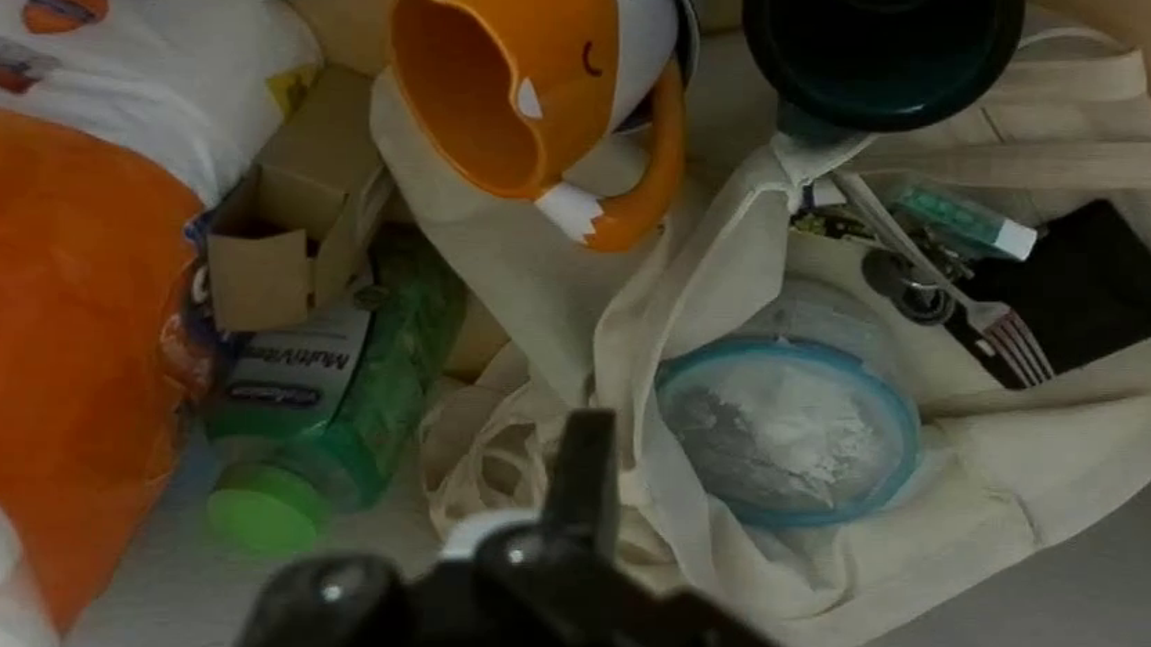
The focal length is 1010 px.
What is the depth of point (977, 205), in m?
0.512
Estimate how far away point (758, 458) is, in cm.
59.7
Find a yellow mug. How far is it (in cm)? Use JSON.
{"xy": [531, 31], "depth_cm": 33.9}
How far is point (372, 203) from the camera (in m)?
0.539
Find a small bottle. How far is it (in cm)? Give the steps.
Location: (317, 411)
Opposite edges: (248, 344), (413, 436)
Size in the image = sqrt((413 - 248)**2 + (436 - 344)**2) = 189 px
Real size ~ 9.9 cm
Distance from the camera = focal length * real size / size in the image = 1010 * 9.9 / 189 = 52.9 cm
